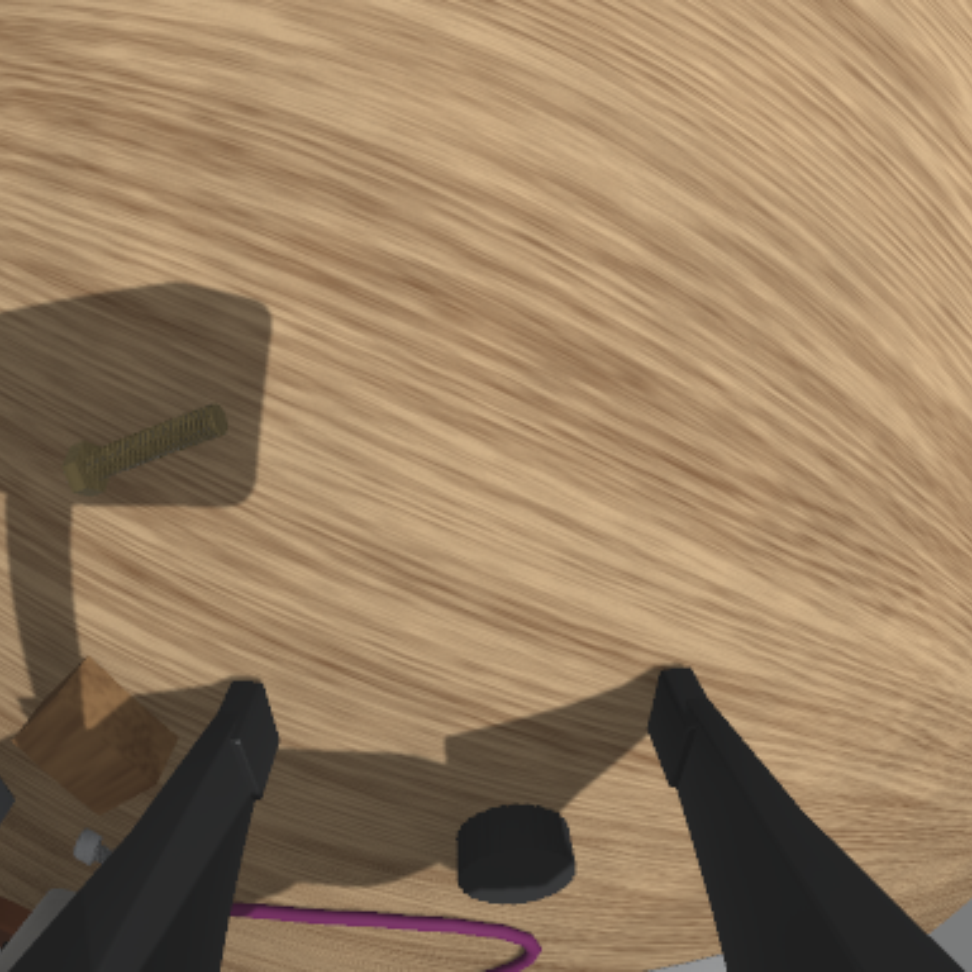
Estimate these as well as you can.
Determine which is closer to the fingertips between the cap and the block @ x=97, y=740.
That's the cap.
What 3D move, in the hand's own frame, puts the fingertips on the bolt @ x=137, y=449 (meters)?
Move 0.058 m left, 0.063 m up and 0.005 m back.
